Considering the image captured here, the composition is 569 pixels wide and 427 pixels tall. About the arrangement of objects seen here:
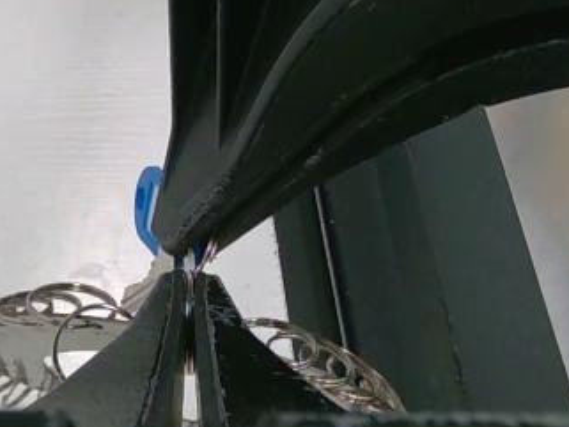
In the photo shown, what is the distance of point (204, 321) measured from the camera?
4.44 inches

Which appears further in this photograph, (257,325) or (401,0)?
(257,325)

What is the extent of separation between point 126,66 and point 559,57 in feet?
1.302

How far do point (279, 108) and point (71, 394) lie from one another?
6.6 centimetres

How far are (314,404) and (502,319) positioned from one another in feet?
1.289

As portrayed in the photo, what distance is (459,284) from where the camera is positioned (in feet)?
1.489

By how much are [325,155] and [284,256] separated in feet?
0.994

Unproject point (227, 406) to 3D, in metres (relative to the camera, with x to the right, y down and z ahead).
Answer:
(-0.007, 0.022, 0.079)

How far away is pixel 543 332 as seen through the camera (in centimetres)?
45.3

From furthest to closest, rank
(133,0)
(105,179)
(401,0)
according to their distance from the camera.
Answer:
(133,0) → (105,179) → (401,0)

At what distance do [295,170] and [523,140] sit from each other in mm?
412

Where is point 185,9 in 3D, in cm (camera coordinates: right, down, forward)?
(-2.3, -4.7, 15.8)

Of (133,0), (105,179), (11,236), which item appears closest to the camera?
(11,236)

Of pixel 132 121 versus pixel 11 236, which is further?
pixel 132 121

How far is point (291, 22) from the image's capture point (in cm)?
13.4

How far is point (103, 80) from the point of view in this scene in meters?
0.462

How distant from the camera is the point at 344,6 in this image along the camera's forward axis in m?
0.104

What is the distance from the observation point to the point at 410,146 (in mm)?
493

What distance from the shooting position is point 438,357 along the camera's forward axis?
0.429m

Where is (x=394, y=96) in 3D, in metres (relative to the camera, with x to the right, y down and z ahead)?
(0.019, -0.021, 0.128)

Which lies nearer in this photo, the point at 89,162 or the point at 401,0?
the point at 401,0

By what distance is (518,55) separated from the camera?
0.114m
